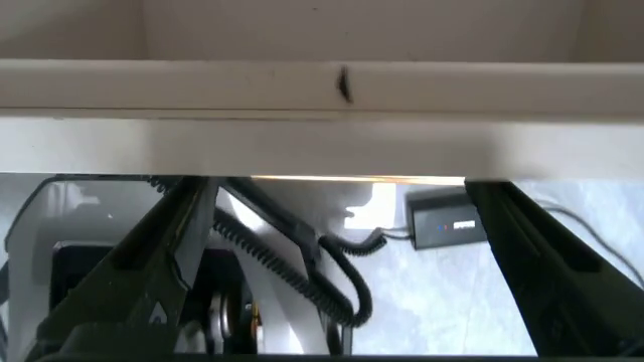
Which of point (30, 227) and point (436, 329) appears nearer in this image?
point (30, 227)

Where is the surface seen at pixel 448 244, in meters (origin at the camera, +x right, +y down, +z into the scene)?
(0.271, 0.140, 0.699)

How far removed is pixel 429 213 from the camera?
67.5 cm

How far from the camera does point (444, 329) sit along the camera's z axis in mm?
805

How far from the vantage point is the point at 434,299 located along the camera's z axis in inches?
30.33

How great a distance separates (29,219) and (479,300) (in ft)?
2.81

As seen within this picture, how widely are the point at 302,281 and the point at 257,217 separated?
107 millimetres

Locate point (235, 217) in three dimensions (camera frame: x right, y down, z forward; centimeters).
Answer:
(-10.3, 4.7, 40.0)

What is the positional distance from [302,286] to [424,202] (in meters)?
0.34

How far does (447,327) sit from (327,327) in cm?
46.0

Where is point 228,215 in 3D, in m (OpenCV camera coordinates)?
(-0.111, 0.044, 0.399)

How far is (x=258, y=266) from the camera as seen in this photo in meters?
0.42

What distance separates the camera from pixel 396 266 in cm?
74.2

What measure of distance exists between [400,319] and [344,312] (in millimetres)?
398

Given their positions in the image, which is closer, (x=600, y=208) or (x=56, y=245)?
(x=56, y=245)

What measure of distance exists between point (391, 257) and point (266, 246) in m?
0.41

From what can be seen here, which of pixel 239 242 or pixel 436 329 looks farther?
pixel 436 329

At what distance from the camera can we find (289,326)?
0.46 m

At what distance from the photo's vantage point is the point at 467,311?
780 mm

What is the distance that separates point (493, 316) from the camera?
783 mm

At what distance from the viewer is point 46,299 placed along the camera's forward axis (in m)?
0.46
